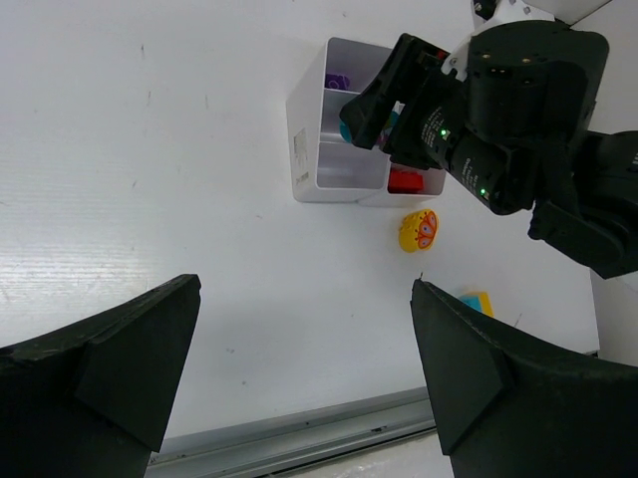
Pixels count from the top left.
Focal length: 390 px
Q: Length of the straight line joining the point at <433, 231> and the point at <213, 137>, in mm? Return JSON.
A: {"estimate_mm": 321}
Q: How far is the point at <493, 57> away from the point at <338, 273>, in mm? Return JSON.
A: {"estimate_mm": 341}
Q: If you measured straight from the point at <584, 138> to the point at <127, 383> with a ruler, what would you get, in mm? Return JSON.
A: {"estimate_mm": 285}
